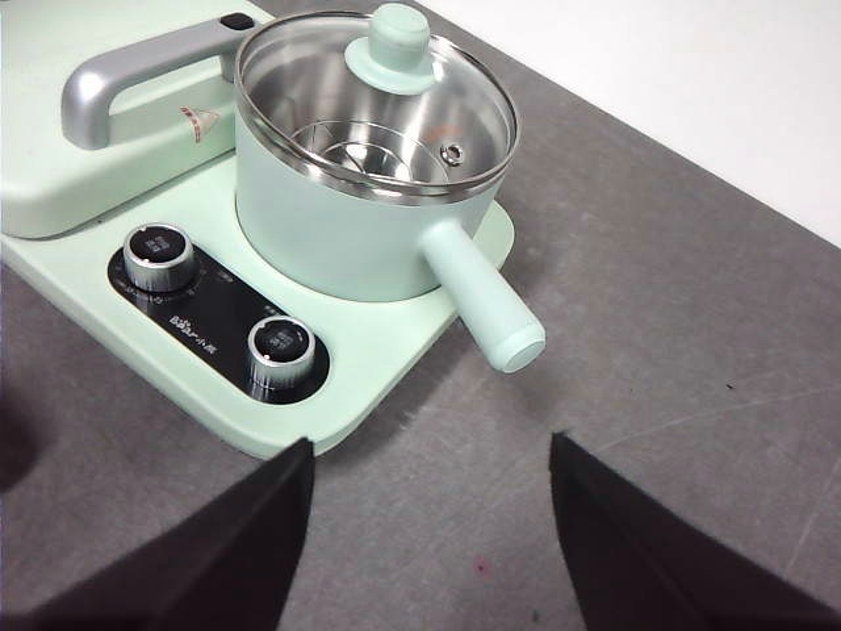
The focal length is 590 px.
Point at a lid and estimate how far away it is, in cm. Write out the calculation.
Location: (372, 101)
Edge pixels: (241, 115), (510, 97)
Span in the image = √((510 - 241)² + (115 - 97)²) = 270 px
Actual span ≈ 15.2 cm
Depth = focal length × actual span / span in the image = 590 × 15.2 / 270 = 33.2 cm
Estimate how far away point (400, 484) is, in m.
0.34
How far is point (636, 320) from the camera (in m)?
0.48
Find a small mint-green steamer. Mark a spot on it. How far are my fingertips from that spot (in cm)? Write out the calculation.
Where the fingertips would meet: pixel (435, 456), depth ≈ 12.3 cm
Small mint-green steamer: pixel (377, 134), depth ≈ 37.1 cm
Forward = object depth - fingertip depth = 37.1 - 12.3 = 24.8 cm
Right of the fingertips ≈ -3.4 cm
Down from the fingertips ≈ -14.2 cm
Distance = √(forward² + right² + down²) = √(24.8² + (-3.4)² + (-14.2)²) = 28.8 cm
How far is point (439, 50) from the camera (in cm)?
34.1
